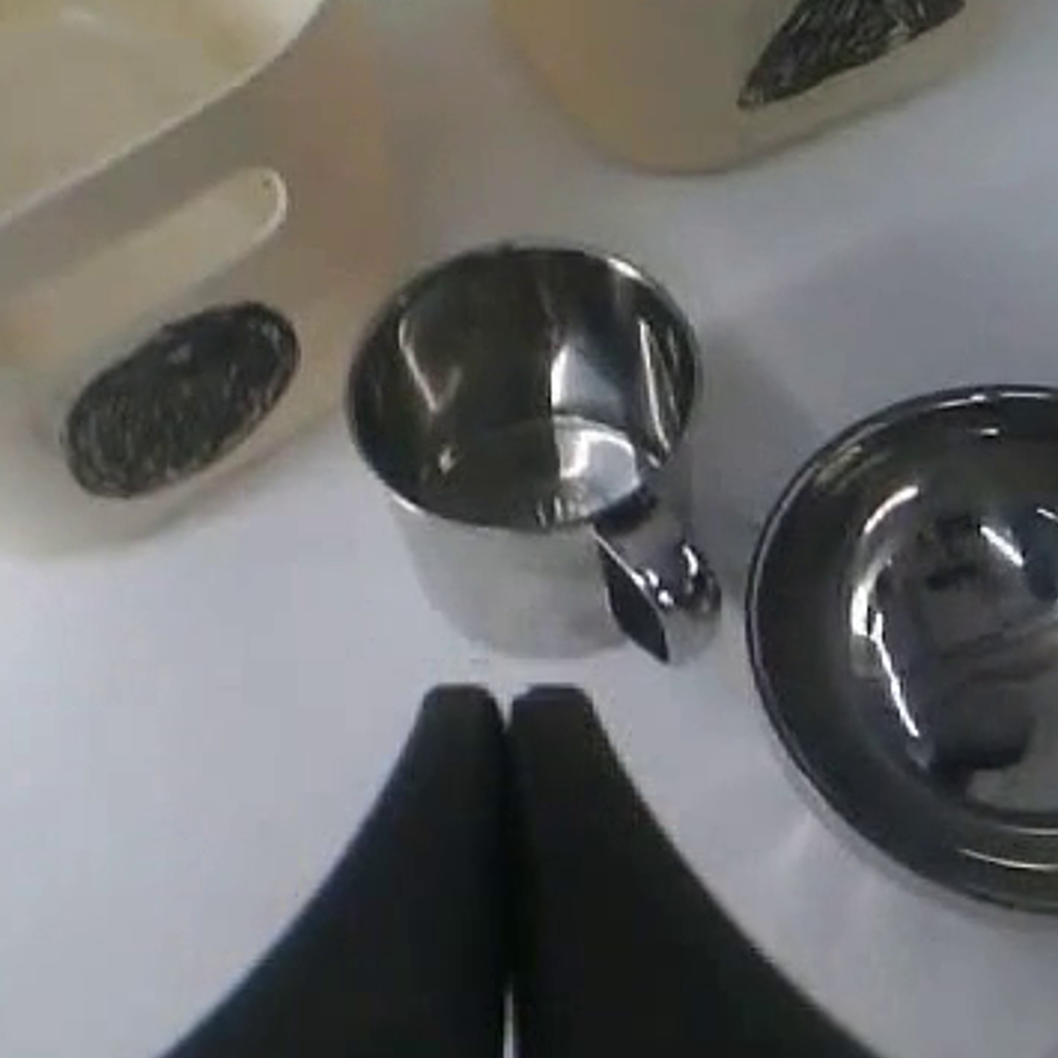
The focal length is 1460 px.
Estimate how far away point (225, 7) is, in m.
0.482
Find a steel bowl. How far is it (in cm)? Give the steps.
Position in the image: (1041, 639)
Edges: (1046, 391), (1046, 910)
Size in the image = 910 - 391 = 519 px
True size ≈ 11.3 cm
Depth = focal length * true size / size in the image = 1460 * 11.3 / 519 = 31.8 cm
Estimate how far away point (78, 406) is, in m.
0.359
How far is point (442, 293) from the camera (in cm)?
36.8
